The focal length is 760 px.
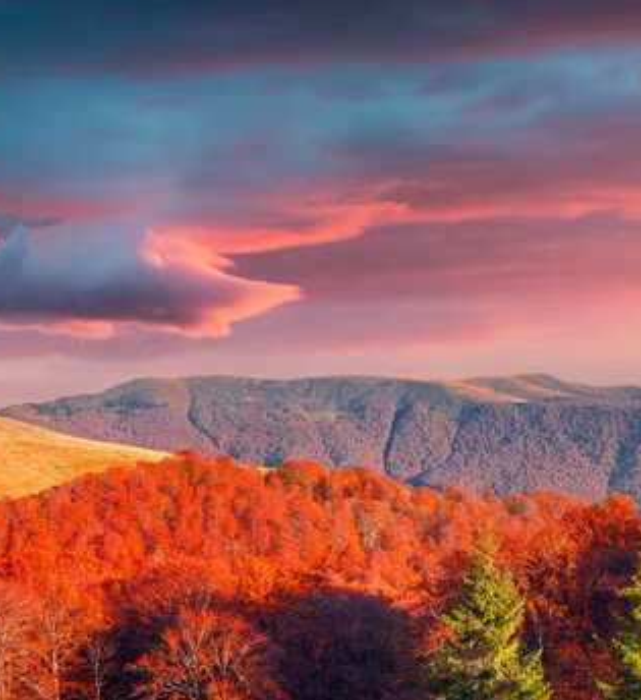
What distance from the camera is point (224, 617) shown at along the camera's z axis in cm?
5533

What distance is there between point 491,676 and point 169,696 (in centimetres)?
2488

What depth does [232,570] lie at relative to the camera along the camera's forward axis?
243 ft

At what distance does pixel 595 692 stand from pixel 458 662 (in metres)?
12.9

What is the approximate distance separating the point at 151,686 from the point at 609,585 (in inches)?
1313

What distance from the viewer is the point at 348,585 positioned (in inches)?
2715

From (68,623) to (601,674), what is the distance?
39348 mm

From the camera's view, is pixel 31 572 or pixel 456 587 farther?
pixel 31 572

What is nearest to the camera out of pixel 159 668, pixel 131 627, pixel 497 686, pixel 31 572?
pixel 497 686

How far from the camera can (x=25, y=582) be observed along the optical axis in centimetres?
6860

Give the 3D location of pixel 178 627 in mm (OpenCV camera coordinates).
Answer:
(-10502, 20707, 54543)

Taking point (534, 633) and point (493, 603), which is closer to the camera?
point (493, 603)

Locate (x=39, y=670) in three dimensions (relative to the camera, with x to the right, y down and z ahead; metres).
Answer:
(-20.87, 24.03, 54.89)

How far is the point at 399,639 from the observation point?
5534 cm

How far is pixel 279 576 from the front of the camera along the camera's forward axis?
68.3 m

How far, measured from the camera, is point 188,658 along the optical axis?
51.3m

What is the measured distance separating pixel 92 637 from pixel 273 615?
569 inches

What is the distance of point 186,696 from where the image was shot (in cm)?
5082

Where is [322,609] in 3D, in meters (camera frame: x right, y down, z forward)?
(0.18, 21.82, 61.36)

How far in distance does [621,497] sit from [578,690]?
24.9 m

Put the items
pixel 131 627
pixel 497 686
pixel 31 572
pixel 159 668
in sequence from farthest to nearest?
1. pixel 31 572
2. pixel 131 627
3. pixel 159 668
4. pixel 497 686

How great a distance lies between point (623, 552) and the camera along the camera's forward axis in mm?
57161

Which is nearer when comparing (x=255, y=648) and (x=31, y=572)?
(x=255, y=648)
